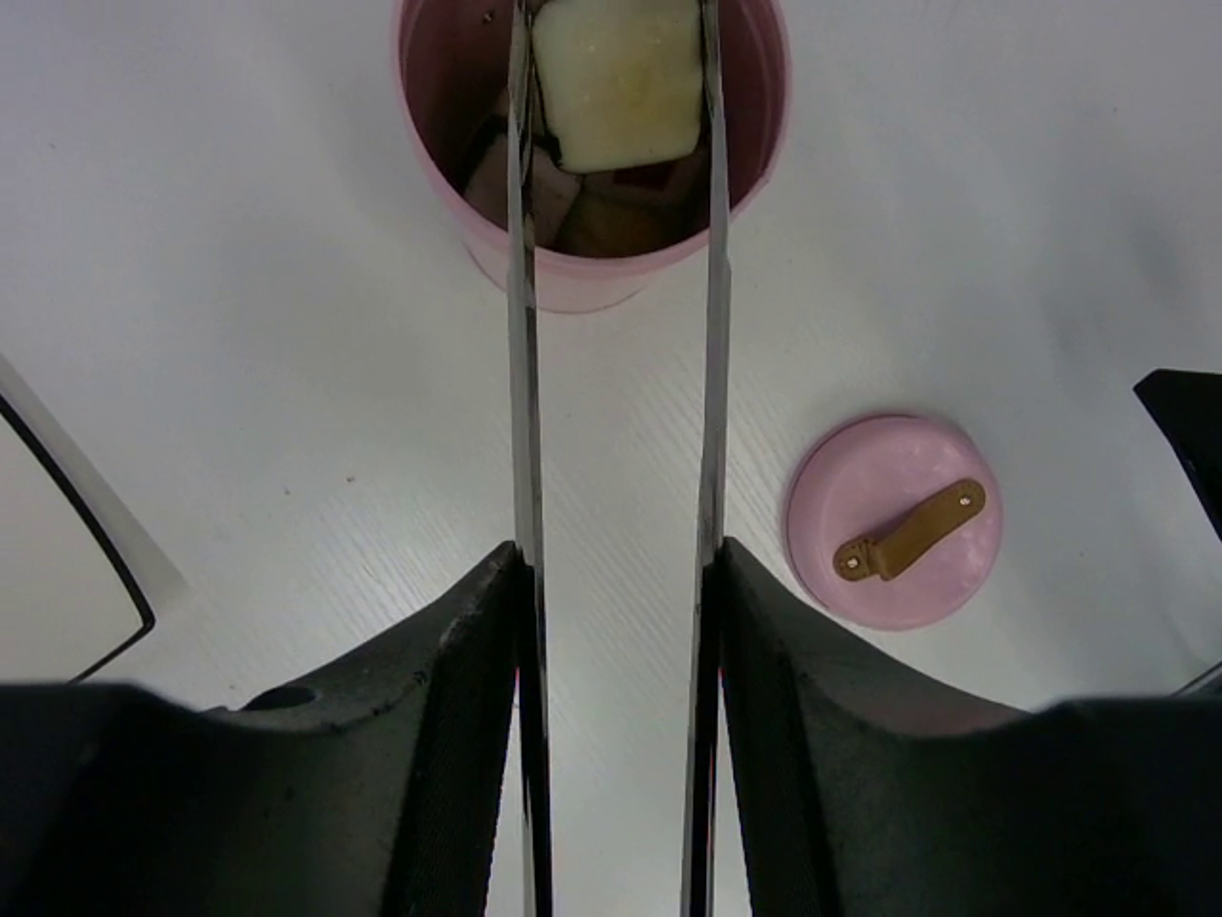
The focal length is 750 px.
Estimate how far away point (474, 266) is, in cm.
34.3
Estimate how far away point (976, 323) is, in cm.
37.4
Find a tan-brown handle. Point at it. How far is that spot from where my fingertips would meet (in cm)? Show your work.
Where the fingertips would meet: at (613, 555), depth ~ 14.9 cm
Tan-brown handle: at (936, 516), depth ~ 35.5 cm
Forward = object depth - fingertip depth = 35.5 - 14.9 = 20.6 cm
Right of the fingertips ~ 15.2 cm
Down from the fingertips ~ 0.8 cm
Distance = sqrt(forward**2 + right**2 + down**2) = sqrt(20.6**2 + 15.2**2 + 0.8**2) = 25.6 cm
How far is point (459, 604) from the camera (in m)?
0.108
